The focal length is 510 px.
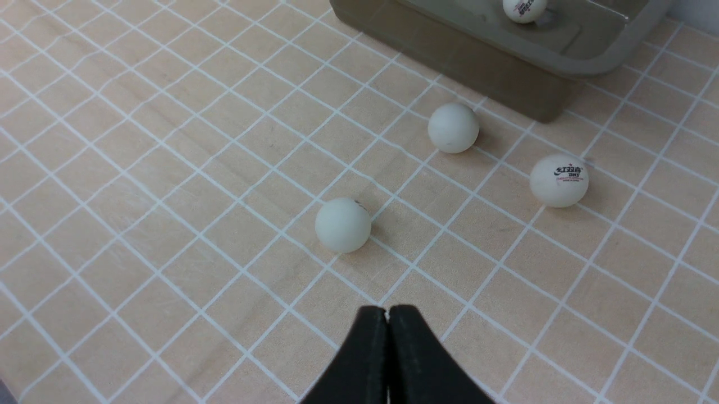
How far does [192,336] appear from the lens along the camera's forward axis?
0.348 metres

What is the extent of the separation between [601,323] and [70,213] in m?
0.404

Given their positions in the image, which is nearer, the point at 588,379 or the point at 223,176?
the point at 588,379

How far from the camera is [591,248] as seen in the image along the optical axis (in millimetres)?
366

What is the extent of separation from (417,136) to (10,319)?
0.334m

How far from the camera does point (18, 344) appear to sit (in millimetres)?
353

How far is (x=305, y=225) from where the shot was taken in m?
0.389

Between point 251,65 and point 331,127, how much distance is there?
113 millimetres

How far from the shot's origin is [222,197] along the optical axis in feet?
1.337

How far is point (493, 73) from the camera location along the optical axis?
15.86 inches

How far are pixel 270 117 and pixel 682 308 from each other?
13.72 inches

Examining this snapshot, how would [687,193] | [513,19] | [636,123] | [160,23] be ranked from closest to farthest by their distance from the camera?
[687,193]
[636,123]
[513,19]
[160,23]

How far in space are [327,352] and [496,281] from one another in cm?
12.6

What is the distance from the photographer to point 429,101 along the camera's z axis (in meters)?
0.450

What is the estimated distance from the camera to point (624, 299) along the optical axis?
34.5cm

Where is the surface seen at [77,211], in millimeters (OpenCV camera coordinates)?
(-233, 1, 408)

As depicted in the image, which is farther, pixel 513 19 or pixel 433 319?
pixel 513 19

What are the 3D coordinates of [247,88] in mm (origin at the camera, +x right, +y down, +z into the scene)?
(-113, -113, 470)

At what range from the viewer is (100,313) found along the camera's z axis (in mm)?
361

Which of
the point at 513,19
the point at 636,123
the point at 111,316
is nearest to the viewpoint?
the point at 111,316

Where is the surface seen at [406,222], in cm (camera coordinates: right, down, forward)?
(2.7, 0.9, 38.7)

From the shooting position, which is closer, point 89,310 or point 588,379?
point 588,379

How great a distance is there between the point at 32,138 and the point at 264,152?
0.211 meters
